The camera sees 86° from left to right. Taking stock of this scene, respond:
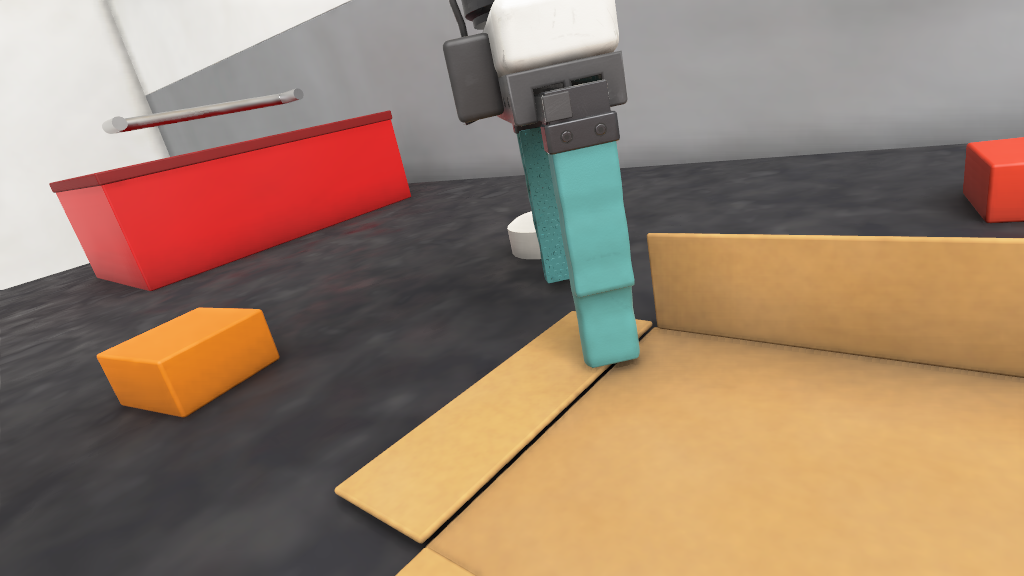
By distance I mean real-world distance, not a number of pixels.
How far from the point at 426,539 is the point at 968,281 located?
200mm

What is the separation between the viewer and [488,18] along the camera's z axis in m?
0.227

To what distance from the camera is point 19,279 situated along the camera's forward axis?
1.506 m

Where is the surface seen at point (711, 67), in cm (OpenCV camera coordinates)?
(22.9, -25.3, 63.2)

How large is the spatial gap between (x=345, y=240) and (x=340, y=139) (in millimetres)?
188

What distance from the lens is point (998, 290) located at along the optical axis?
0.601 ft

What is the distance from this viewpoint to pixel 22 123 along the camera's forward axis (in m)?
1.485

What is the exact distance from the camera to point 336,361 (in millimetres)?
326

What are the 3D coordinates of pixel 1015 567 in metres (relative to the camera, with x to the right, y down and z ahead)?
(0.118, 0.065, 0.129)

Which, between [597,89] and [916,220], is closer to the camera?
[597,89]

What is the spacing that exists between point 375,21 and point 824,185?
30.81 inches

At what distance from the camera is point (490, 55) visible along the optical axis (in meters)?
0.247

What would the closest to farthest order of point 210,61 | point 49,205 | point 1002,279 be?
point 1002,279 → point 210,61 → point 49,205

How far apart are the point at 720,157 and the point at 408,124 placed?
1.846 ft

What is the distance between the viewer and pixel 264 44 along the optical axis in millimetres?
1180

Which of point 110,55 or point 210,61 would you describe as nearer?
point 210,61

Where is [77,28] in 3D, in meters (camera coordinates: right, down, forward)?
(-1.226, -0.732, 1.557)

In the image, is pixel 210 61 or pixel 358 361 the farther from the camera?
pixel 210 61

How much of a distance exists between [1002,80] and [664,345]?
47.3 cm

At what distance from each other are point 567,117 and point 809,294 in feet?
0.396

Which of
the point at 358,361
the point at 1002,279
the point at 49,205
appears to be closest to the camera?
the point at 1002,279

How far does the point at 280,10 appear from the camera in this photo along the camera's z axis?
1.099 metres

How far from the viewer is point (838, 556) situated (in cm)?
14.1
